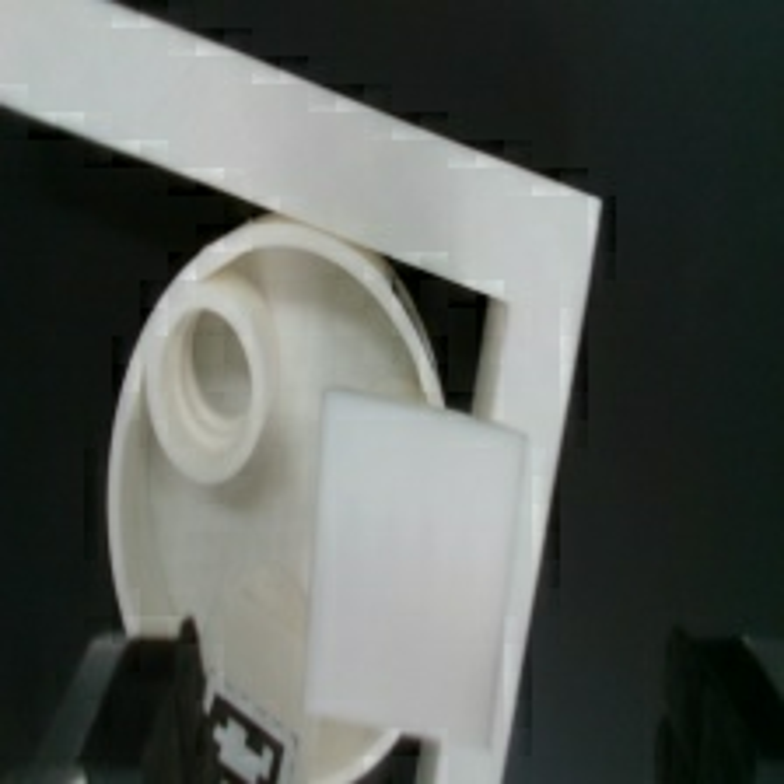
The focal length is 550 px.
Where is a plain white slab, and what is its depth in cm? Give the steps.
Pixel: (418, 512)
Opposite edges: (317, 558), (509, 579)
Size in pixels = √((509 - 317)² + (579 - 558)²) = 193 px
True size ≈ 3.3 cm
Depth = focal length · true size / size in pixels = 550 · 3.3 / 193 = 9.4 cm
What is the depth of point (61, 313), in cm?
17.9
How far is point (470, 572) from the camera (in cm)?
9.6
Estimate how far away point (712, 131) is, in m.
0.175
